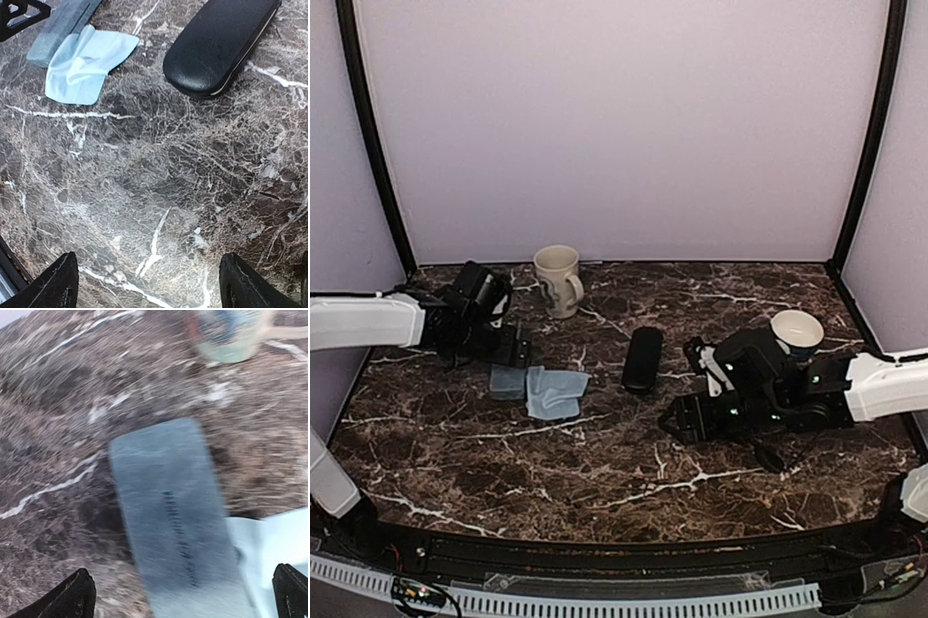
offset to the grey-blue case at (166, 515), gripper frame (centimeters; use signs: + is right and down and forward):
[-1.1, -0.2, 5.0]
